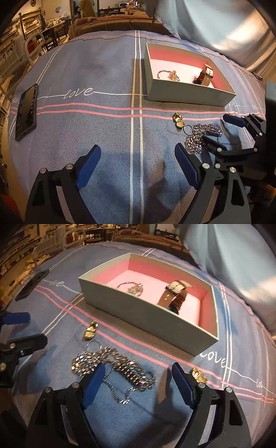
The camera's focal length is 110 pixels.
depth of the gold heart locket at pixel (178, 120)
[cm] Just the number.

16.7

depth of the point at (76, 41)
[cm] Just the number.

28.3

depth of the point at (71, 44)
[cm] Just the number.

27.3

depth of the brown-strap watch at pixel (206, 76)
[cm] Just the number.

17.2

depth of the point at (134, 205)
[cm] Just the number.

9.4

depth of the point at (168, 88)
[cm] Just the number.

15.6

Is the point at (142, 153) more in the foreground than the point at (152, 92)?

Yes.

